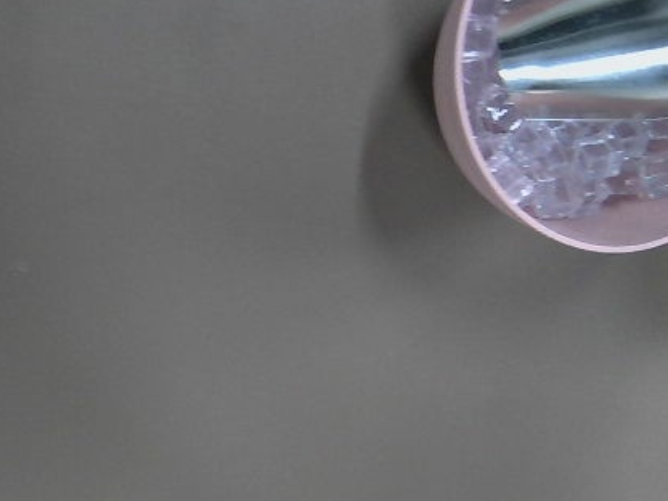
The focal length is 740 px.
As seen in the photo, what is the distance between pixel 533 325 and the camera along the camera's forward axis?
518mm

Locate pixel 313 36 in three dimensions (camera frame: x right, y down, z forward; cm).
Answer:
(-1.2, -13.1, 45.4)

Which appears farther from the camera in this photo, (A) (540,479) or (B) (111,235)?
(A) (540,479)

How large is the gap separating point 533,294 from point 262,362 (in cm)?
19.2

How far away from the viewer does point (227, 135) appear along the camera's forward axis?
0.442m

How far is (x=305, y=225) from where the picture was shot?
0.462 m

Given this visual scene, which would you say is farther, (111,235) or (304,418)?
(304,418)

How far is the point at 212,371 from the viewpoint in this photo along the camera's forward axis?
45.1 centimetres

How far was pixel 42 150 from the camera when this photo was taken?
41.1 cm

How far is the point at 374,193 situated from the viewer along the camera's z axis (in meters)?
0.475

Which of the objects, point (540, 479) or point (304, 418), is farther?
point (540, 479)

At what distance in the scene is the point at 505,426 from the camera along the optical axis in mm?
517

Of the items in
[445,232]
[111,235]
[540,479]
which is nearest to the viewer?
[111,235]

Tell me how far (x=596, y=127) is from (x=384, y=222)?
13.7 cm

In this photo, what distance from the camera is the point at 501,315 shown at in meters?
0.510

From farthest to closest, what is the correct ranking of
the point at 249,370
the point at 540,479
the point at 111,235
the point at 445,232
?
the point at 540,479 > the point at 445,232 > the point at 249,370 > the point at 111,235

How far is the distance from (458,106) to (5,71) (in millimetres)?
252

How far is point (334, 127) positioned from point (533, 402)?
235 millimetres

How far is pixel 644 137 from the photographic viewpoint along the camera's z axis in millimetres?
461

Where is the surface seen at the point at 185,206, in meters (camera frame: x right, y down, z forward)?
(-0.089, -0.026, 0.438)

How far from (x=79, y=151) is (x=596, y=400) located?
0.388 metres

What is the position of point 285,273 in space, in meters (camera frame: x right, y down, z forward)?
(-0.031, 0.014, 0.460)

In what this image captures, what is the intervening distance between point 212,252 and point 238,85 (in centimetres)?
10.2
